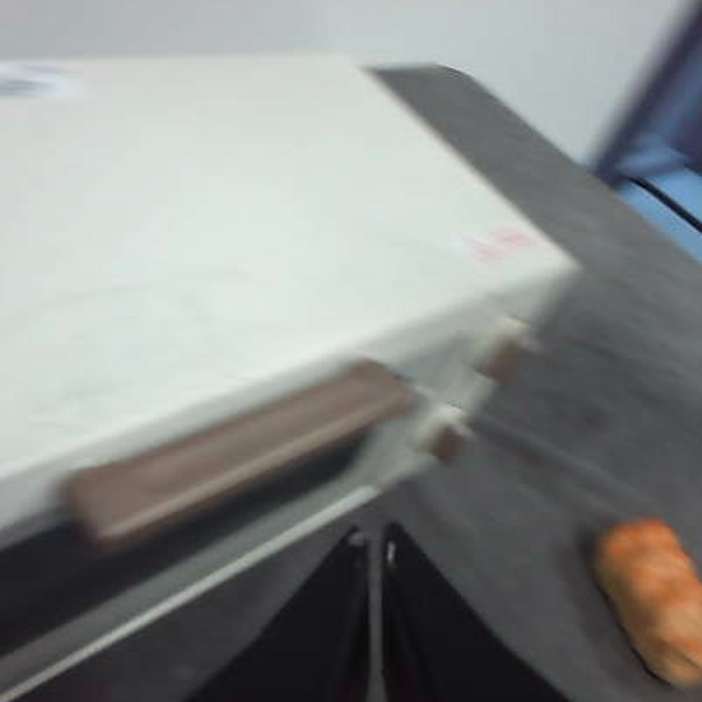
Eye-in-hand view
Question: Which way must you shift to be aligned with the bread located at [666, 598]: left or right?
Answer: right

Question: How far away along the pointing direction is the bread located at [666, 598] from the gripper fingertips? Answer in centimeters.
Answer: 31.1

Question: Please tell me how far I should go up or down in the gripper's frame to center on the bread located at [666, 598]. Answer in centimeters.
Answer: down by 24.5

